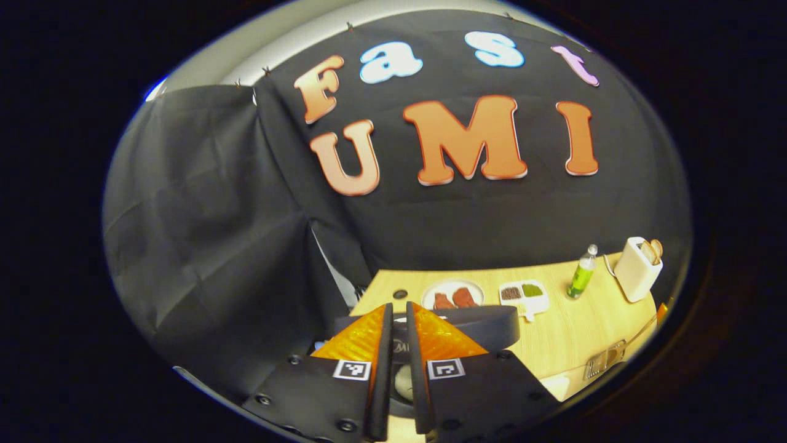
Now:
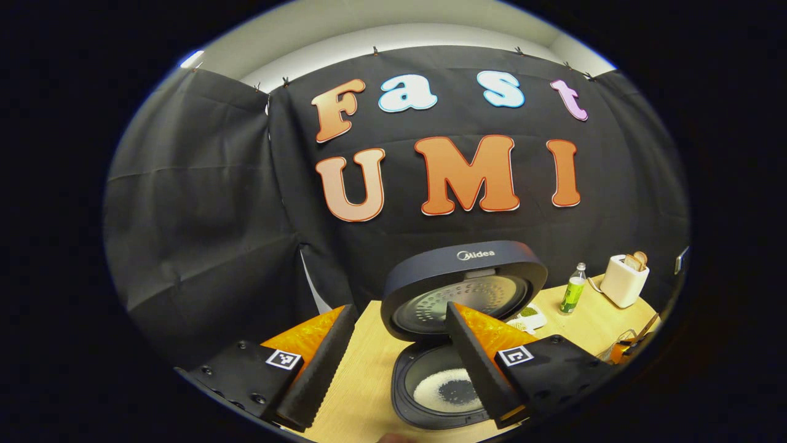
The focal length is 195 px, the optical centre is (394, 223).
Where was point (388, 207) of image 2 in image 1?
[385, 178]
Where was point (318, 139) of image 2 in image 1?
[307, 119]
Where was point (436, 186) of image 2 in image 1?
[432, 153]
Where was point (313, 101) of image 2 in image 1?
[296, 84]
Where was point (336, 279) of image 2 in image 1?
[348, 249]
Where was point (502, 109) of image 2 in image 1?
[498, 69]
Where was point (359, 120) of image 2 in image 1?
[344, 95]
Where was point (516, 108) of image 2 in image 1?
[515, 68]
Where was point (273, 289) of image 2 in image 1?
[288, 268]
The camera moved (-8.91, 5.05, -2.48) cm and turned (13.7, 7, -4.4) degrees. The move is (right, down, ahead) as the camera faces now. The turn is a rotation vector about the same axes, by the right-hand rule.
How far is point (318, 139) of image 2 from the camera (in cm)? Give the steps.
Same point in image 1: (307, 119)
Lens distortion: too large to triangulate
Estimated depth ~ 78.5 cm
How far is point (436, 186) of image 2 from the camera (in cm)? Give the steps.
Same point in image 1: (432, 153)
Lens distortion: too large to triangulate
Estimated depth ~ 66.4 cm
